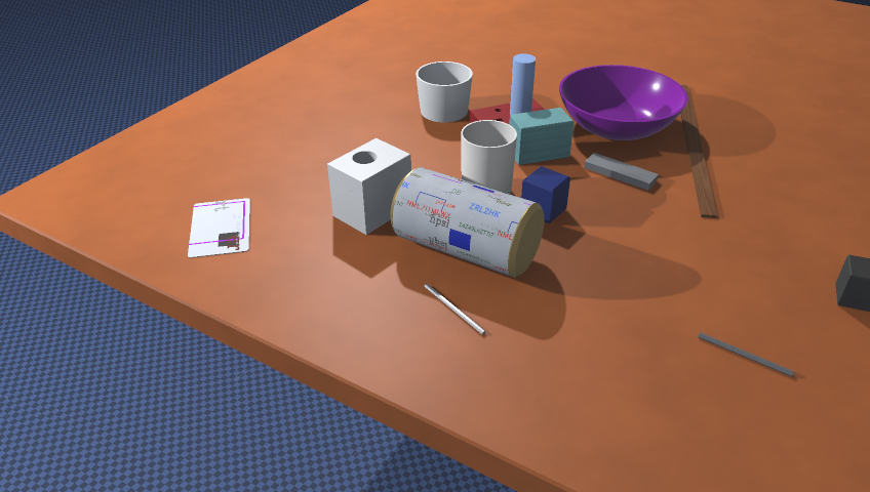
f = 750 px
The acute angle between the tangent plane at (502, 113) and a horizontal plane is 3°.
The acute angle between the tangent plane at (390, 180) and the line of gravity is 0°.
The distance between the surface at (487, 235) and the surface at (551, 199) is 10.5 cm.
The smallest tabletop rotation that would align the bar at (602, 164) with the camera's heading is 53°.
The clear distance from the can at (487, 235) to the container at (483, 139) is 3.4 cm.
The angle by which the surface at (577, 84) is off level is 62°.
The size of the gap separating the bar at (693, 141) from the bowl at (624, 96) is 2.4 cm.
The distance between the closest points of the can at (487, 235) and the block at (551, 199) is 4.0 cm.
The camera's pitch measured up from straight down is 52°.
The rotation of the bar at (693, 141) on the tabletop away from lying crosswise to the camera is 81°.
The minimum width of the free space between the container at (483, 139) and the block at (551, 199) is 2.0 cm.
